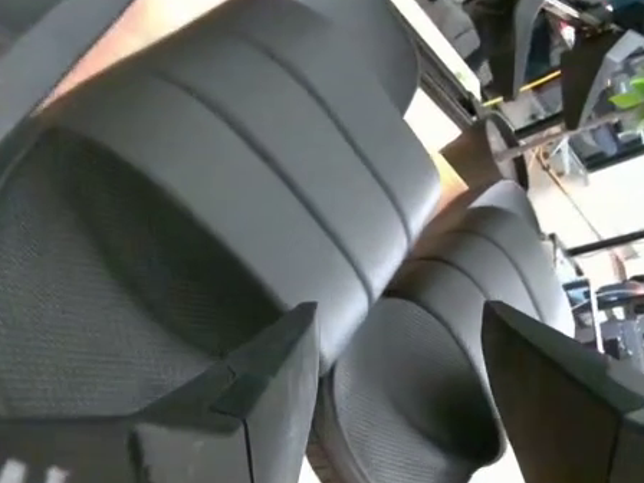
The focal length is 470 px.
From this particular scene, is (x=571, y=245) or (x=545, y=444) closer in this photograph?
(x=545, y=444)

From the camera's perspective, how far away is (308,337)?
8.9cm

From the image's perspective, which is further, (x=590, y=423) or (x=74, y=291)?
(x=74, y=291)

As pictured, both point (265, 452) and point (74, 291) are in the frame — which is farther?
point (74, 291)

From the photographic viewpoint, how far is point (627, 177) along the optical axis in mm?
4285

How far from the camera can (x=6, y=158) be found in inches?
3.90

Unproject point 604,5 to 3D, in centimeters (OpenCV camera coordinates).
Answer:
(20.3, -17.1, 31.5)

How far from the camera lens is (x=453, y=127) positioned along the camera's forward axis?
2.365 ft

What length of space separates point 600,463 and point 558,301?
0.160 m

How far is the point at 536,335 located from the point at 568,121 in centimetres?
33.2

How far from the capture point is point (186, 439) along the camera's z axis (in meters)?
0.042

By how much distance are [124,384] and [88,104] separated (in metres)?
0.064

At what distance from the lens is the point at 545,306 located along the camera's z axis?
19.8cm

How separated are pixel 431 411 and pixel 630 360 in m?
3.056

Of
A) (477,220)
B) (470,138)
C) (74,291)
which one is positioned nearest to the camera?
(74,291)

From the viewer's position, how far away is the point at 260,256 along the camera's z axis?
0.113m

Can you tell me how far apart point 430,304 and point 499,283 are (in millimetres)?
38

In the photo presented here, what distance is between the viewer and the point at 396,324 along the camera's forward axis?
16.8cm

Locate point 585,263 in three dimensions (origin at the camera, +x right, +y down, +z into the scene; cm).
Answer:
(230.7, 19.5, 386.8)

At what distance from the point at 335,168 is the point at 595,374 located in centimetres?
8.2

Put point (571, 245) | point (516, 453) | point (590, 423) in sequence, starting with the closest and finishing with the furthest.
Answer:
point (590, 423) < point (516, 453) < point (571, 245)

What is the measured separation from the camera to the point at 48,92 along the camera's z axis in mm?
104

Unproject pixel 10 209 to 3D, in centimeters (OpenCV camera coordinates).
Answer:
(-6.5, -0.7, 10.2)
